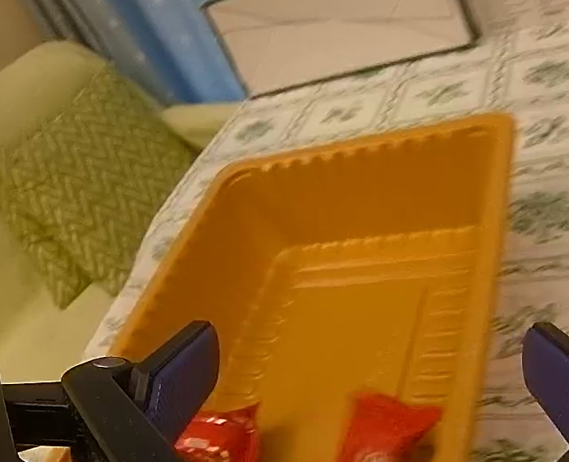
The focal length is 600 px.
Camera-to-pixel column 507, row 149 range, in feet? 1.0 ft
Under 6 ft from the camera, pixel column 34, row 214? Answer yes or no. yes
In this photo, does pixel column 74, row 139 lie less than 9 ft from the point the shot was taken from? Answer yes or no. yes
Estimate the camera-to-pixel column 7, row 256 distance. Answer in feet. 4.2 ft
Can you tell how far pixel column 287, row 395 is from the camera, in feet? 1.1 ft
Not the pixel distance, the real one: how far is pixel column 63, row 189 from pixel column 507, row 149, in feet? 3.5 ft
